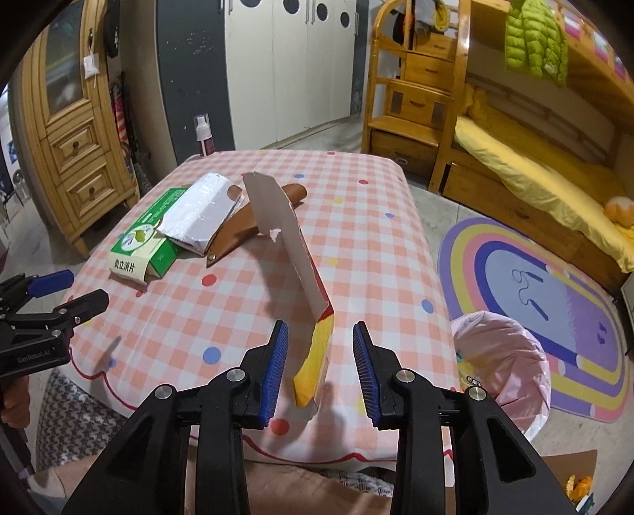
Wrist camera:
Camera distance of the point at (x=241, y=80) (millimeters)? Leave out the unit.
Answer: 983
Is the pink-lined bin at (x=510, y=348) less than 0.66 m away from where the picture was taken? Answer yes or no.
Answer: yes
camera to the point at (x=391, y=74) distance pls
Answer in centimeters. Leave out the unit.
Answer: 186.6
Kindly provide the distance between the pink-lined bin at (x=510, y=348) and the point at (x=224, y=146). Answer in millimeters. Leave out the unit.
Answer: 1452
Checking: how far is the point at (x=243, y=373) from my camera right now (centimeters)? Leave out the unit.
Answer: 7.5
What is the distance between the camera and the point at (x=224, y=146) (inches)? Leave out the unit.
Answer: 44.9
